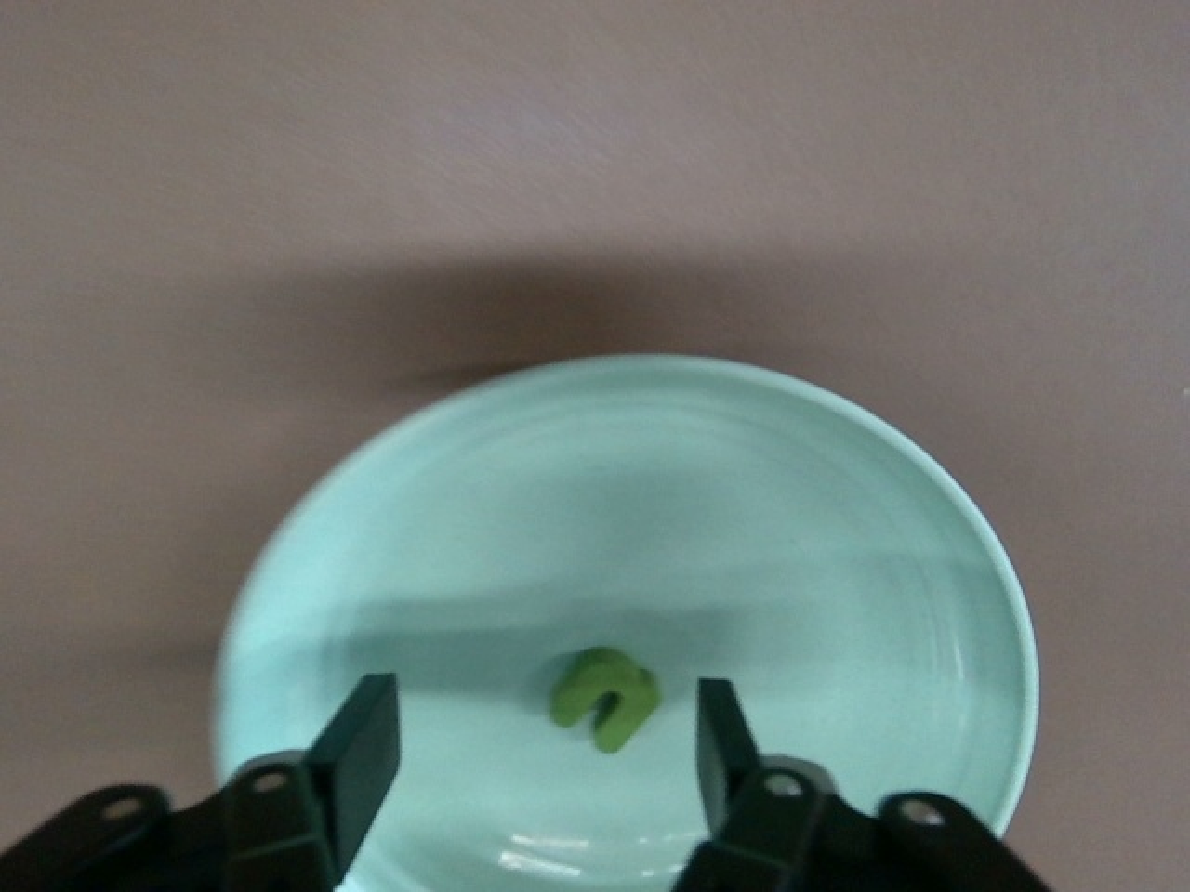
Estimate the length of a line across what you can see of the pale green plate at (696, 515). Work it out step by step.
Actual size ≈ 18.5 cm
Edge pixels: (233, 623), (1029, 623)
Apparent size = 1029 - 233 = 796 px
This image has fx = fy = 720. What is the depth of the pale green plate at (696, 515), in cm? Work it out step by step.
Depth = focal length · actual size / apparent size = 720 · 18.5 / 796 = 16.7 cm
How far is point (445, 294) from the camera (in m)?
0.17
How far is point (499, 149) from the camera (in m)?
0.16
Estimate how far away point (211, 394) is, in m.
0.17
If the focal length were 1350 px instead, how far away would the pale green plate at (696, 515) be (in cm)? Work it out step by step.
Depth = focal length · actual size / apparent size = 1350 · 18.5 / 796 = 31.4 cm
